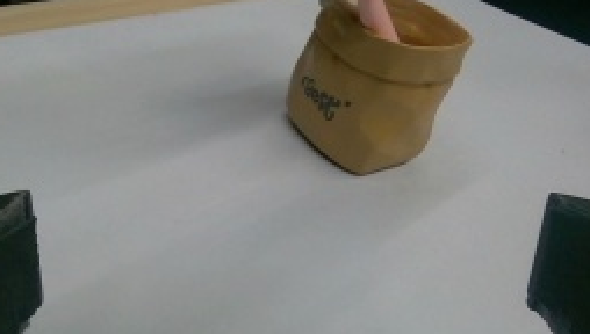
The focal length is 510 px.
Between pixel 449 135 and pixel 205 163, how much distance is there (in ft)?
0.557

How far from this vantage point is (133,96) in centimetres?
29.5

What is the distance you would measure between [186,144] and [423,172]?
0.450 feet

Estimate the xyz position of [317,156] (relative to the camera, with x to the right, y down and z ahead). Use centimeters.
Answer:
(1.1, -0.6, 28.9)

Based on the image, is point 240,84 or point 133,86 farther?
point 240,84

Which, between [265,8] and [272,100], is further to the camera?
[265,8]

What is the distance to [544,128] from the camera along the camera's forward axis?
384 mm

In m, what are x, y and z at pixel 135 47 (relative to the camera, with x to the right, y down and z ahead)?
(-0.111, -0.083, 0.343)

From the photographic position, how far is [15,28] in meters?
0.358

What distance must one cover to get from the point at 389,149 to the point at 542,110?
195mm

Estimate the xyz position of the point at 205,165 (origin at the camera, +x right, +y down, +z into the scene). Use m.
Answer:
(-0.047, -0.001, 0.260)

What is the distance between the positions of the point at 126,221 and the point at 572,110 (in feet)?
1.182

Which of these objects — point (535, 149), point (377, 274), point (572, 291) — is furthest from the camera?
point (535, 149)

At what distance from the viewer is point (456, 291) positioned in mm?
232

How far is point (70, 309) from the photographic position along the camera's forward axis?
17.6 centimetres

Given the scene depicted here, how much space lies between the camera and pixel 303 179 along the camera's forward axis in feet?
0.884

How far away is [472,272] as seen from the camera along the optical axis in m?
0.244

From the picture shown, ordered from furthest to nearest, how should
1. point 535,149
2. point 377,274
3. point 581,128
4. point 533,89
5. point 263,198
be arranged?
point 533,89, point 581,128, point 535,149, point 263,198, point 377,274

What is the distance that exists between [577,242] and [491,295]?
0.164 meters

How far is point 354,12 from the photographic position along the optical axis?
0.254 meters

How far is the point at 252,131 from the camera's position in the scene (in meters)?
0.294

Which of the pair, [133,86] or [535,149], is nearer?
[133,86]

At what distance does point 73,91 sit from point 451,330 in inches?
9.25
